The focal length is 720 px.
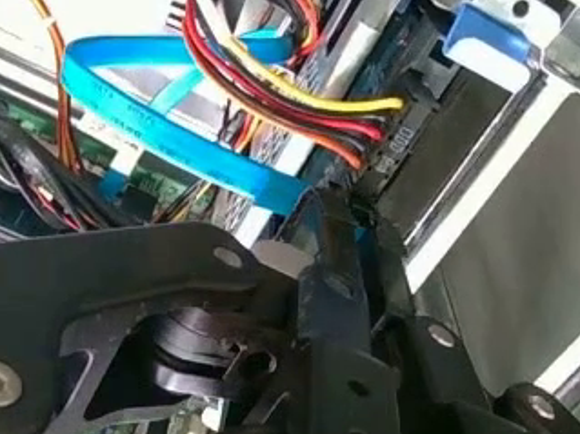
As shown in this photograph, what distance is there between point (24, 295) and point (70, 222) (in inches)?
7.36

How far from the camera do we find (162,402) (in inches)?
4.12

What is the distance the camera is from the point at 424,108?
0.476 feet

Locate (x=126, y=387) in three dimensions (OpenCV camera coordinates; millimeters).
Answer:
(-24, 25, 103)

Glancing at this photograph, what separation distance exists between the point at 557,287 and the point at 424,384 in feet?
0.420

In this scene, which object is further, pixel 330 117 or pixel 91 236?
pixel 330 117

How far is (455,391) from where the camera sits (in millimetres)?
110

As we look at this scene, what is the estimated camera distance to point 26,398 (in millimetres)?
69

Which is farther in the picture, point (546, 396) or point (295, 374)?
point (546, 396)

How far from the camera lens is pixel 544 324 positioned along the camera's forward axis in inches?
8.71

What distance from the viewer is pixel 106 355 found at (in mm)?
95

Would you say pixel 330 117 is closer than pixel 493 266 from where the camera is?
Yes

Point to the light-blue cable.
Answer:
(173, 106)

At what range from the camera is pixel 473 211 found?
0.164 m

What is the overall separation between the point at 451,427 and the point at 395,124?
69mm

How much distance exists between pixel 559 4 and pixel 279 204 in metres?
0.069

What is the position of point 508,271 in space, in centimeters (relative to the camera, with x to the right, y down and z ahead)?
(7.7, 1.9, 25.3)

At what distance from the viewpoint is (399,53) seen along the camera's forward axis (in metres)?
0.155
